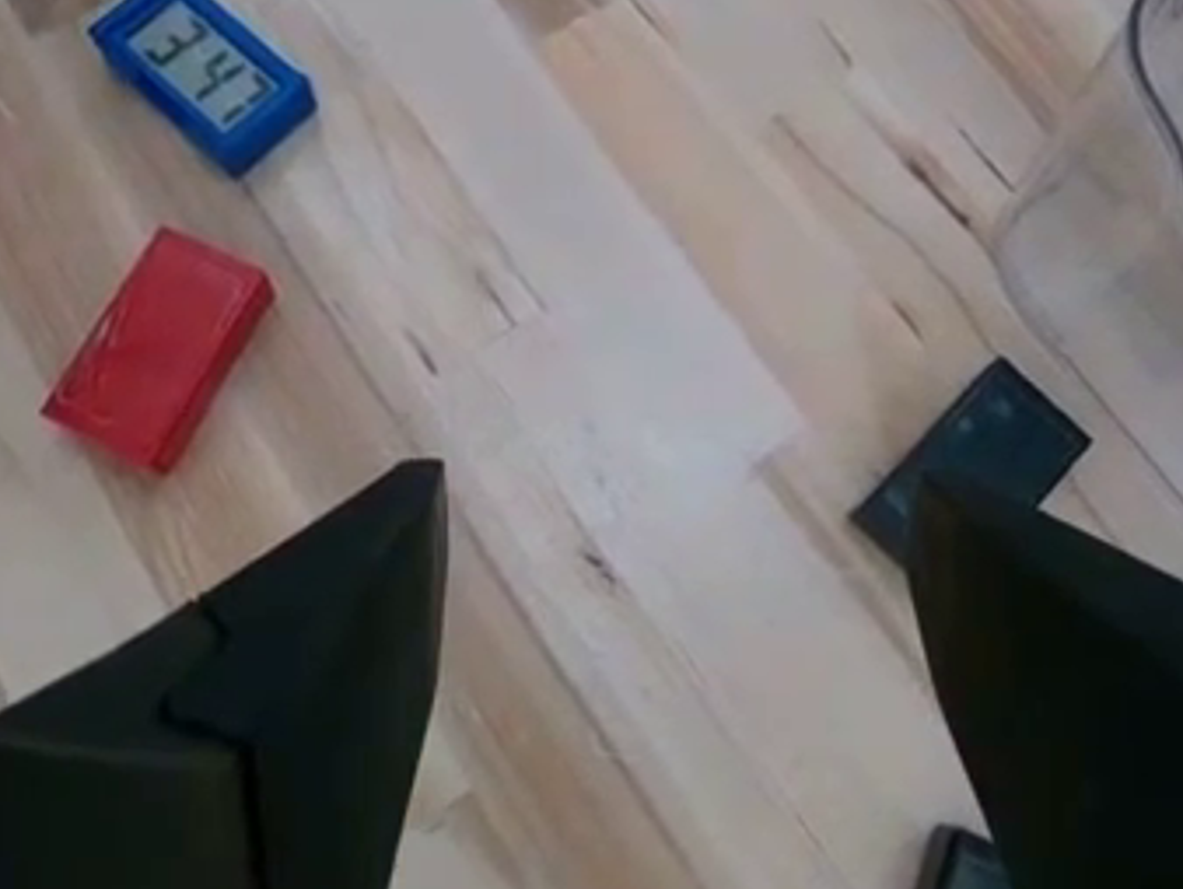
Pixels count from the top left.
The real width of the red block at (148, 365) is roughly 1.5 inches.
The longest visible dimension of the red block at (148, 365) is 2.4 inches.
